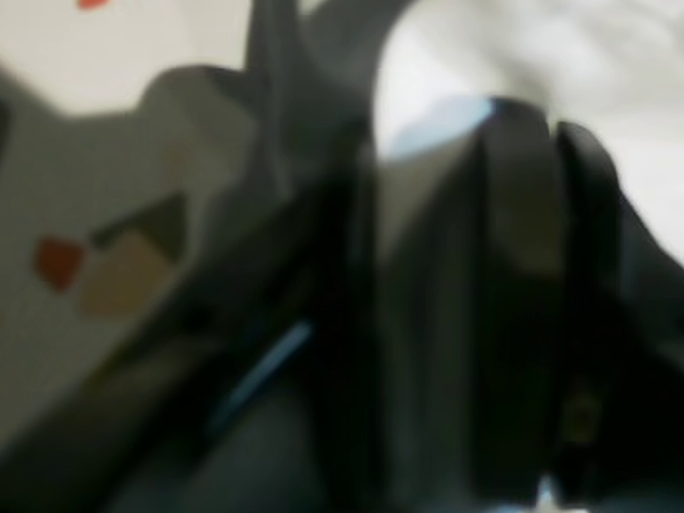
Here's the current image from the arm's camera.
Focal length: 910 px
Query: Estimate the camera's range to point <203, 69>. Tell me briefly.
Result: 11.1 cm from the camera.
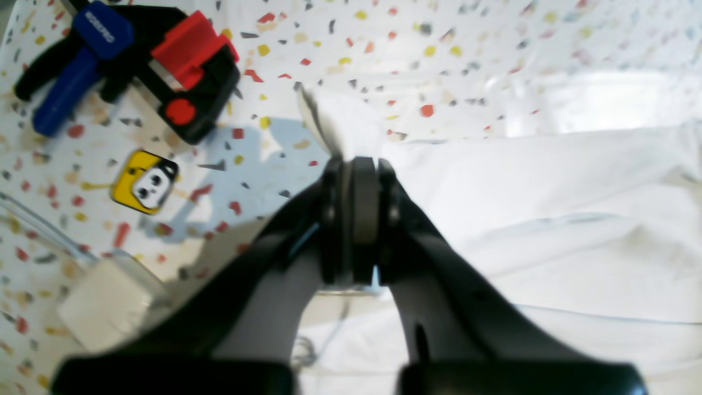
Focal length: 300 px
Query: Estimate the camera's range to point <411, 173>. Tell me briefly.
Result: 26.2 cm from the camera.
